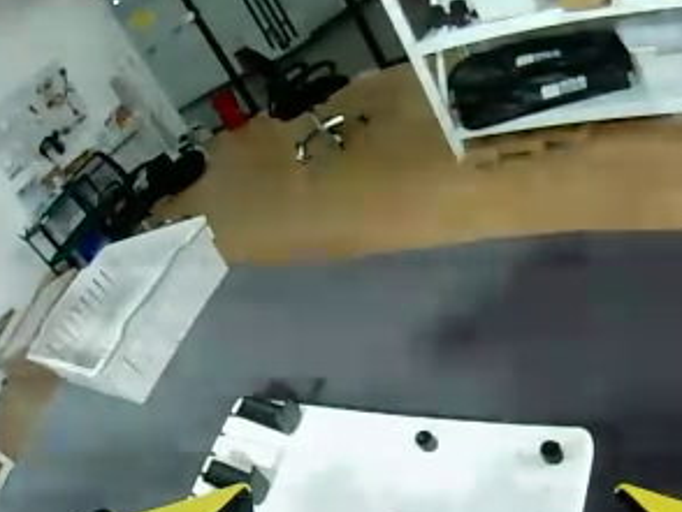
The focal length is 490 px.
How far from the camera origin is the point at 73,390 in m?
0.667

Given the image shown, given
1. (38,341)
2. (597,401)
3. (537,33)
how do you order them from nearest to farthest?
1. (597,401)
2. (38,341)
3. (537,33)

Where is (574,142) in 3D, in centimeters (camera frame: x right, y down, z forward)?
(91.1, -48.6, 179.1)

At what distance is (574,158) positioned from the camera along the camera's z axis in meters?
1.715

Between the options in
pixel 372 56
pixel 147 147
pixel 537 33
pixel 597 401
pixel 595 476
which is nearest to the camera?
pixel 595 476

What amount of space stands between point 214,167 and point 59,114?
5.354ft

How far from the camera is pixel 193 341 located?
56.1 cm

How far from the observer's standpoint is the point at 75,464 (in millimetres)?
520

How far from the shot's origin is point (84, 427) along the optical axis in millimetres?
567

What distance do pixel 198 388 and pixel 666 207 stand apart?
144.1 cm

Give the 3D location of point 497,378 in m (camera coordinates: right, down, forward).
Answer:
(0.102, 0.081, 0.306)

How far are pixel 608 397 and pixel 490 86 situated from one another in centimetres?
183.5

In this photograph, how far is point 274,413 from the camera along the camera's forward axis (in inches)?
14.13

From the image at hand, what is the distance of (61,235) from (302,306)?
3945mm

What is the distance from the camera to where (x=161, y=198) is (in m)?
3.975

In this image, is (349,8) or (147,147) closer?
(349,8)

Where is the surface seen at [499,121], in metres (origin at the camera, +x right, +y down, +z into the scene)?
(0.625, -0.568, 1.895)

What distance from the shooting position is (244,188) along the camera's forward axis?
10.617 ft

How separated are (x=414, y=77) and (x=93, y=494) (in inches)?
131.28

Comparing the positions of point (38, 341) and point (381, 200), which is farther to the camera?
point (381, 200)

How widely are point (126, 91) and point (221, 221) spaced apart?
250.1 centimetres

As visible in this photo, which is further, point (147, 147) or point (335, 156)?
point (147, 147)

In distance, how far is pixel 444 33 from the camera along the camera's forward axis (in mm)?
1755
